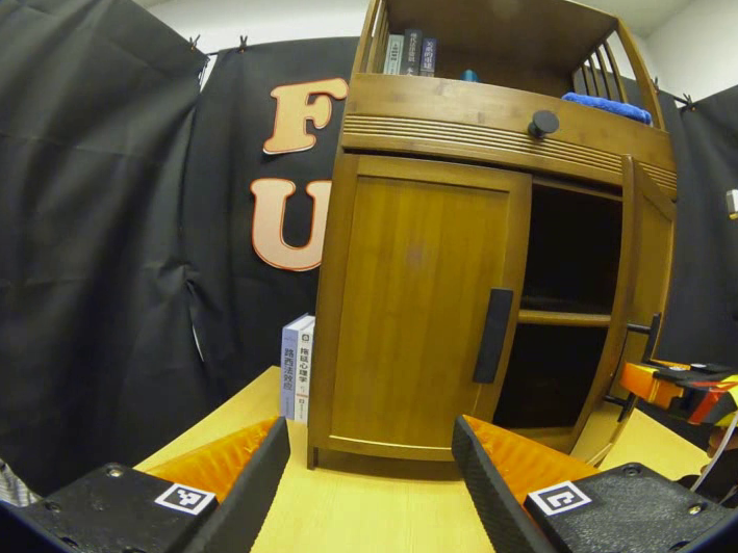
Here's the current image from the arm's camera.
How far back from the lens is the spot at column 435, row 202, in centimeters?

about 42.1 centimeters

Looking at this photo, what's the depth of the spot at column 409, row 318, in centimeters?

about 44.2 centimeters

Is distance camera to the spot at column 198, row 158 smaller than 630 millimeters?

no

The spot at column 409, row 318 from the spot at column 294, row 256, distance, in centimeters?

about 70.2 centimeters

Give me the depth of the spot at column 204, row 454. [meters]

about 0.100 meters

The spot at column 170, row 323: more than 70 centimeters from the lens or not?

yes

